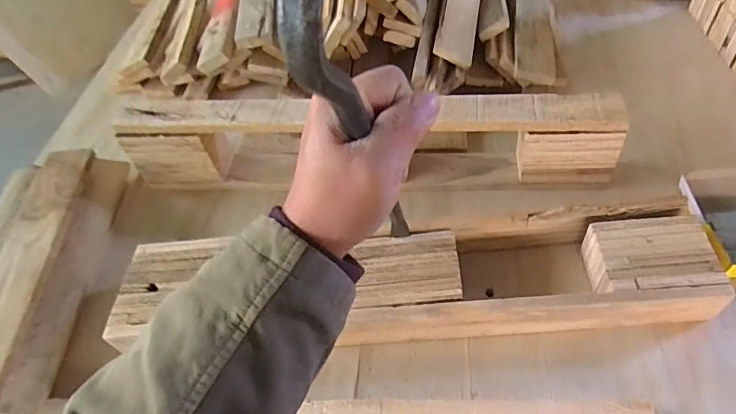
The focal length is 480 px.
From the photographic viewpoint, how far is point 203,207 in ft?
2.526

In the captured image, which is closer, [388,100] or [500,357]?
[388,100]

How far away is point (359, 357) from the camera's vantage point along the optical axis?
0.530m

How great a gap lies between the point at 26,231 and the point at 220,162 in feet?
0.793

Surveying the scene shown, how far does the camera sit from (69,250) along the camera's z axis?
2.070ft

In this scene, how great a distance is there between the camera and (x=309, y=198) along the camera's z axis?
0.275 m

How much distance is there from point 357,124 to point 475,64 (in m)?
0.540

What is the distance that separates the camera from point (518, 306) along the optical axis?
1.564 ft

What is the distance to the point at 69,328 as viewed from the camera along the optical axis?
62.2 cm

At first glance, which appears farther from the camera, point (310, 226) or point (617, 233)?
point (617, 233)

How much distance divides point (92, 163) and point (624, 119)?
0.701 metres

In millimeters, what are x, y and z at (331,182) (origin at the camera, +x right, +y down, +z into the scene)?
(-19, -13, 264)

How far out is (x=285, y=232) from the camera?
0.277 meters

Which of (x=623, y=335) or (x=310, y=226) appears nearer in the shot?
(x=310, y=226)

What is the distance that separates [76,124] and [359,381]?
70.1cm

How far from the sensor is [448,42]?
2.282 ft

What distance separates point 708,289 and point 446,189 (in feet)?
1.080

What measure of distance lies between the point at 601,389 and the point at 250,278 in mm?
390

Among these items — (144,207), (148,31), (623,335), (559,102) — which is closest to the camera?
(623,335)

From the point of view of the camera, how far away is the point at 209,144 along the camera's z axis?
2.205 feet

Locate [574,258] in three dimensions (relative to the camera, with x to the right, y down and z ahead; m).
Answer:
(0.252, 0.063, 0.561)

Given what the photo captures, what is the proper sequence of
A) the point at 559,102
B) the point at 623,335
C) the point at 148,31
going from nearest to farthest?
the point at 623,335 → the point at 559,102 → the point at 148,31

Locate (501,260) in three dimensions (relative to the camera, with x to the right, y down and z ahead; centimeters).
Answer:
(16.5, 6.6, 57.4)
